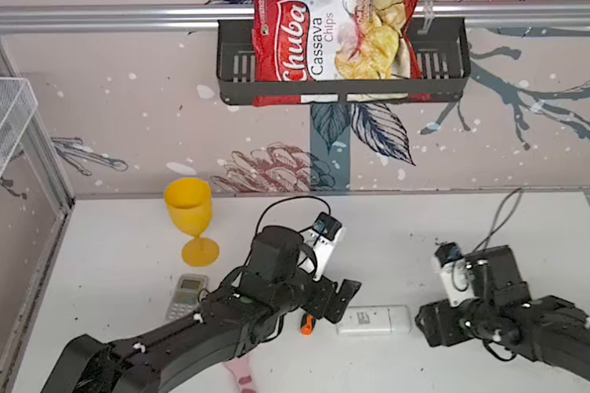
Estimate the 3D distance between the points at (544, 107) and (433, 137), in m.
0.220
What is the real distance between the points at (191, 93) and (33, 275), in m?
0.497
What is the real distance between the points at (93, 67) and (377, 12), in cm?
52.6
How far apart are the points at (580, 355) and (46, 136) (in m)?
1.047
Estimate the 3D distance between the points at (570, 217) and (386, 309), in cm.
48.0
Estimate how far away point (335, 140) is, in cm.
118.6
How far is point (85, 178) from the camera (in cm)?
125.2
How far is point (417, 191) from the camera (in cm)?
126.6
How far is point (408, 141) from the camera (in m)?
1.195
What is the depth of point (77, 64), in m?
1.028
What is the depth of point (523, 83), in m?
1.088
